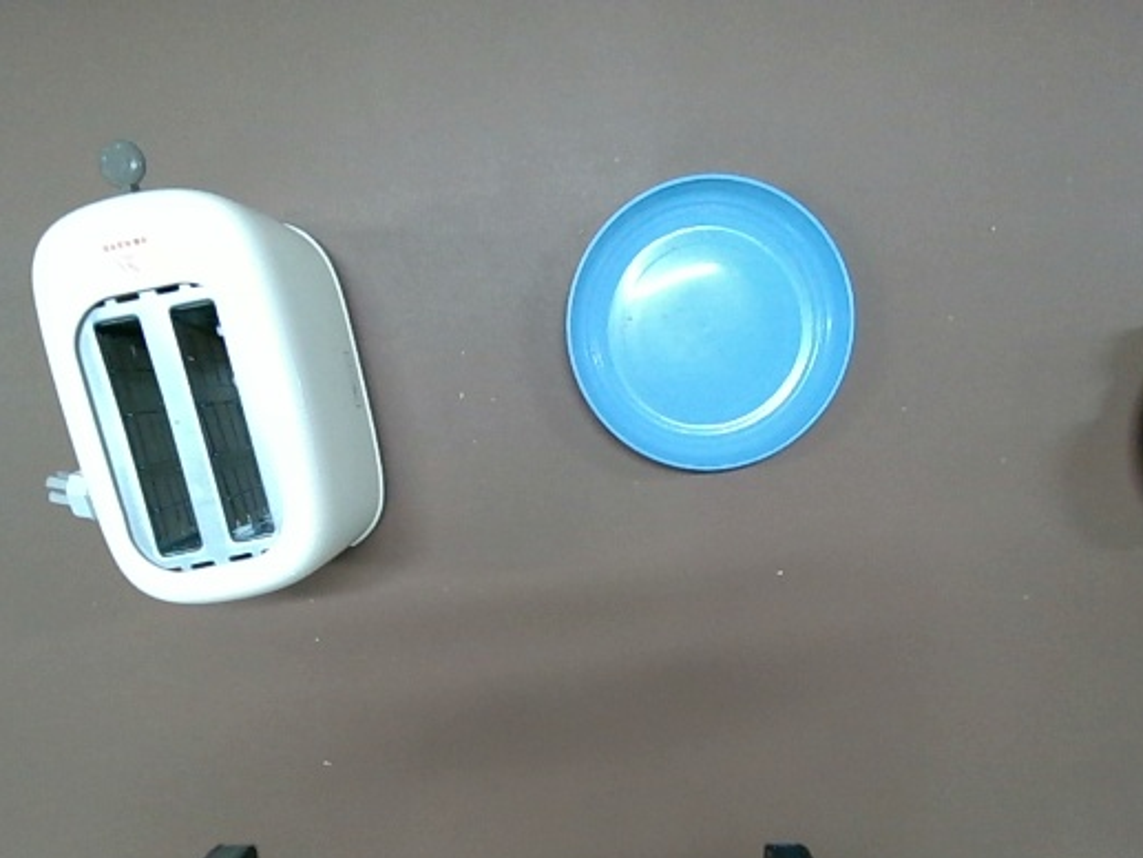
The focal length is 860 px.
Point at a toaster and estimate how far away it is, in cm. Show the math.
Position in the image: (195, 321)
Opposite edges: (194, 191), (223, 599)
Size in the image = √((223 − 194)² + (599 − 191)²) = 409 px
Real size ≈ 21.6 cm
Depth = focal length × real size / size in the image = 860 × 21.6 / 409 = 45.4 cm
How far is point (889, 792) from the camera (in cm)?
67.9
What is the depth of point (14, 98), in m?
0.575
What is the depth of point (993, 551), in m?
0.642
